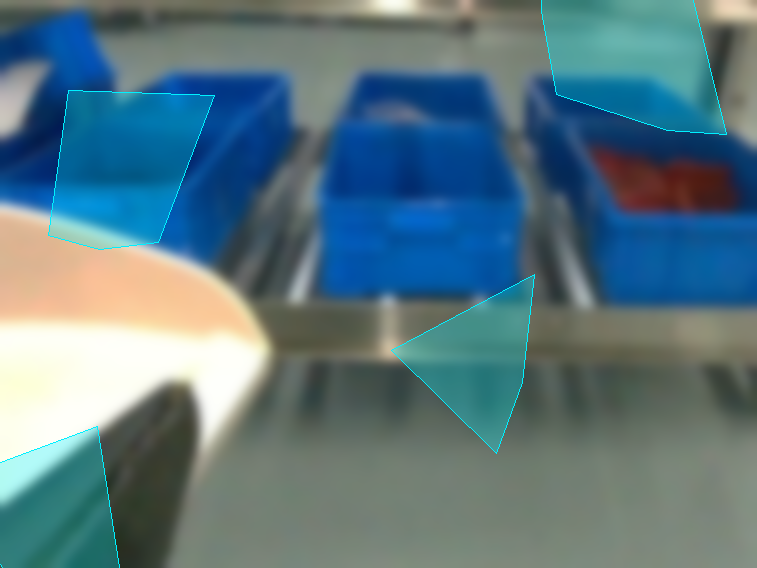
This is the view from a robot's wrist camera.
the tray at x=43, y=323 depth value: 0.29 meters
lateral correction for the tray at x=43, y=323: left: 0.16 meters
